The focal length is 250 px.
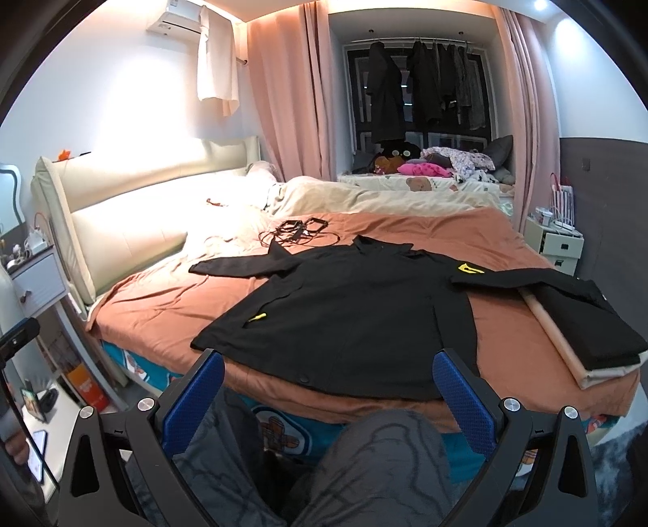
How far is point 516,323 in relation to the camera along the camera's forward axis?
43.6cm

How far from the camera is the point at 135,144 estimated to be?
0.89 metres

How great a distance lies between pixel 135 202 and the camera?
0.88 m

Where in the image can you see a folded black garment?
(587,324)

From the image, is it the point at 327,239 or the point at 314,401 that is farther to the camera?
the point at 327,239

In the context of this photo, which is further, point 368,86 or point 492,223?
point 368,86

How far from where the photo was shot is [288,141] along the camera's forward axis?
1.75 meters

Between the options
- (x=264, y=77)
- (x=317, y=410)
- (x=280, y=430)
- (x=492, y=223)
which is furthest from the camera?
(x=264, y=77)

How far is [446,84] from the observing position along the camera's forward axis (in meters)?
1.45

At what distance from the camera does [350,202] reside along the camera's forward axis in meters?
1.36

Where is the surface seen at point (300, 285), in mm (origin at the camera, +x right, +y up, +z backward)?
(-77, -19, -699)

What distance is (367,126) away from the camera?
2376 mm

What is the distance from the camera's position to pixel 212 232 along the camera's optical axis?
3.644ft

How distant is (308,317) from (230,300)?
0.27 meters

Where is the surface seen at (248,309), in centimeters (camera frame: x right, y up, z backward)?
(-18.8, -7.5, -57.0)

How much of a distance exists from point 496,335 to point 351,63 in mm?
3004

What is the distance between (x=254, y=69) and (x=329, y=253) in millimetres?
1879

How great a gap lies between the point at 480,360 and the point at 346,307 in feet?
1.01
